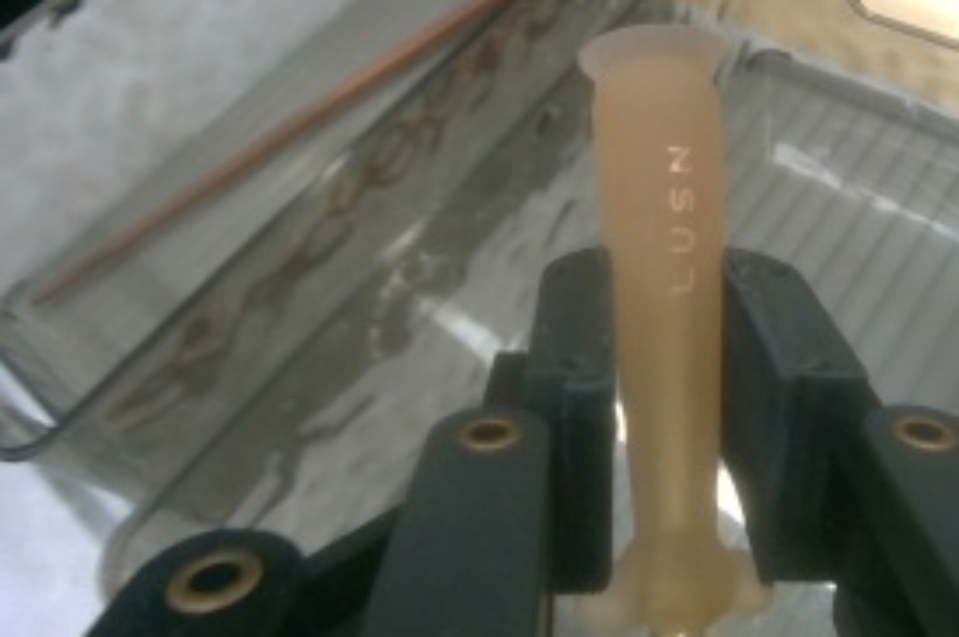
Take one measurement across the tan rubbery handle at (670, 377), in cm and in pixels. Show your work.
True span: about 7.2 cm
Opposite edges: (668, 26), (672, 631)
Apparent span = sqrt((672 - 668)^2 + (631 - 26)^2) = 605 px
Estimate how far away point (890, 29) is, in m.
0.257
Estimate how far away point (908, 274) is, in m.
0.239
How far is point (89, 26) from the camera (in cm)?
27.5
